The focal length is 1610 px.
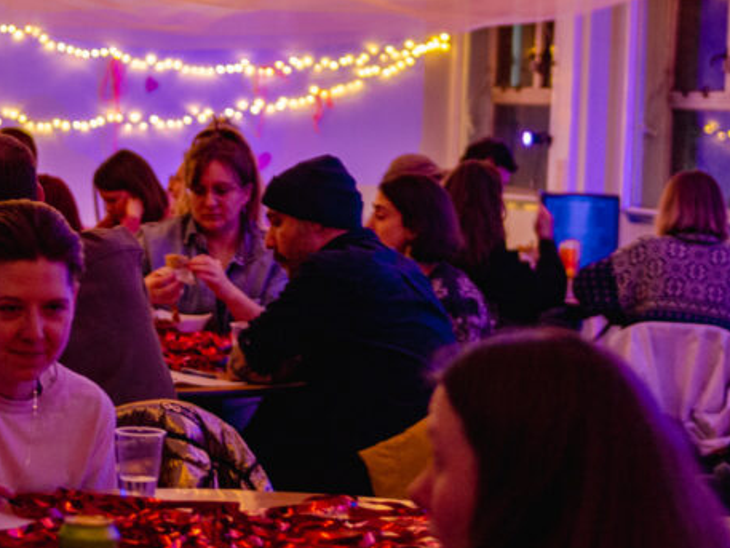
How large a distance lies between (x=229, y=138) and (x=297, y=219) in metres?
1.02

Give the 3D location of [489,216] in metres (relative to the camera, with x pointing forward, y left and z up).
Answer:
(6.15, -0.47, 0.22)

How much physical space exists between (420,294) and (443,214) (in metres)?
0.80

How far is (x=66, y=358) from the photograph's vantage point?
3.83 meters

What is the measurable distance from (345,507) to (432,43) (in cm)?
843

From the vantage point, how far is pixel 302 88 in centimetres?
1150

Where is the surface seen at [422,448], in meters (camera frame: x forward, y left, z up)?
(3.23, -0.11, -0.35)

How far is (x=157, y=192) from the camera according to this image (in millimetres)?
6613

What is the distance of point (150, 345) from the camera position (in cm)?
391

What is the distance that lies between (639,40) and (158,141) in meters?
3.32

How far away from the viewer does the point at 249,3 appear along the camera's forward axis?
5.74 meters

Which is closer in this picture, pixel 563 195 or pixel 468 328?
pixel 468 328

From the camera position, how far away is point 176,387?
175 inches

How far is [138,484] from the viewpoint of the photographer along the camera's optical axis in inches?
113

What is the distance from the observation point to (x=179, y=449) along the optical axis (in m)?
3.20

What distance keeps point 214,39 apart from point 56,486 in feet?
11.3

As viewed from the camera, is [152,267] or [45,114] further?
[45,114]

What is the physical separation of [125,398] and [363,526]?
1234mm

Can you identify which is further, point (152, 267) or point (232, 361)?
point (152, 267)

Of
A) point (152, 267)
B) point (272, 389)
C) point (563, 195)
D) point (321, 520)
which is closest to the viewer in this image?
point (321, 520)

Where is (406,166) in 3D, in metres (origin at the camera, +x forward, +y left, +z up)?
(6.67, -0.17, 0.44)

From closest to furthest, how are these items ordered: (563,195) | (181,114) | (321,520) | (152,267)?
1. (321,520)
2. (152,267)
3. (563,195)
4. (181,114)

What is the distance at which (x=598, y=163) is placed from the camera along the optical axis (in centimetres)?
1044
